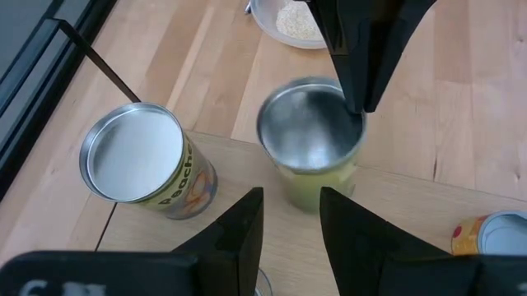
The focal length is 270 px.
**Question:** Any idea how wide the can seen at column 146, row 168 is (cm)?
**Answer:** Approx. 6.4cm.

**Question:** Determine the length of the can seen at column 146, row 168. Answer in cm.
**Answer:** Approx. 10.7cm.

